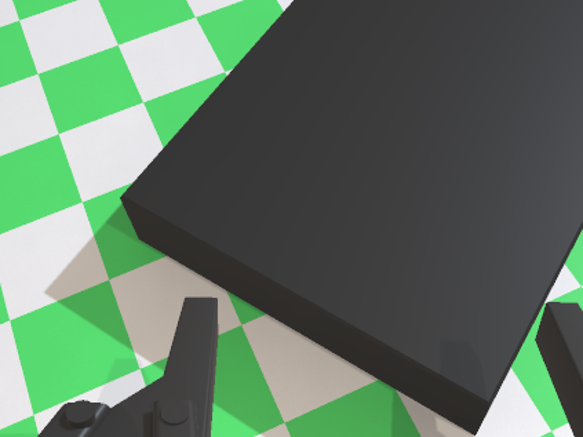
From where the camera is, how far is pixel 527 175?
219 mm

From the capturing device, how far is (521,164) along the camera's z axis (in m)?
0.221

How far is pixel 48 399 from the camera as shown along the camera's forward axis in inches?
8.72

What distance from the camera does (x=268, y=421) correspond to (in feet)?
0.703

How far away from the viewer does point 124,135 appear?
27.0cm

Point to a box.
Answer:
[434,122]

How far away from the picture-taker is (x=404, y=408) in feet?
0.701

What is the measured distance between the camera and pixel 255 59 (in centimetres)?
24.9

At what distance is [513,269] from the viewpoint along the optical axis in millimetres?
204
